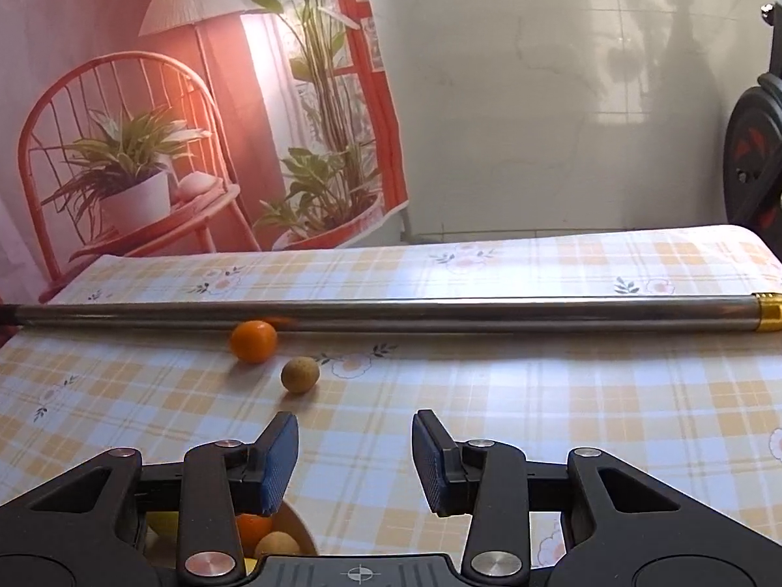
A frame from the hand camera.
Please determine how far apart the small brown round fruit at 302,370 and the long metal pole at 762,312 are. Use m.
0.361 m

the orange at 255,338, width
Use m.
0.040 m

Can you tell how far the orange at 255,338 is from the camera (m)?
0.393 m

